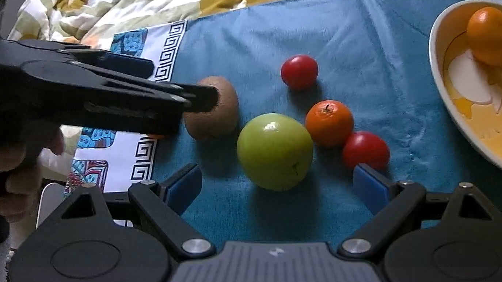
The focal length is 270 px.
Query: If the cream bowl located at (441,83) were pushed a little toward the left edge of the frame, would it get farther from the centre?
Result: no
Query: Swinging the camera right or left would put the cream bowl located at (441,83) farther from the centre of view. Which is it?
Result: left
